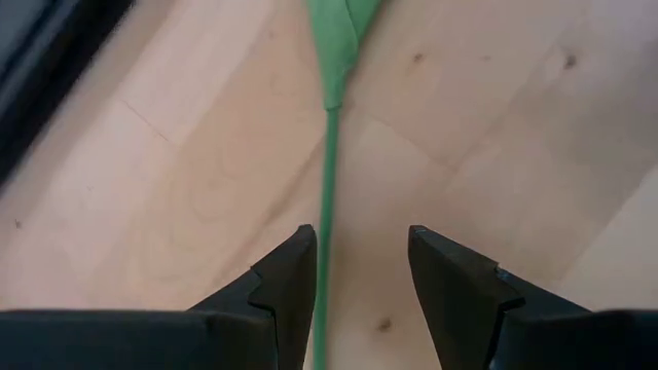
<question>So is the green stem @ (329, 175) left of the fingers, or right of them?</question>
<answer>Left, as far as I can tell.</answer>
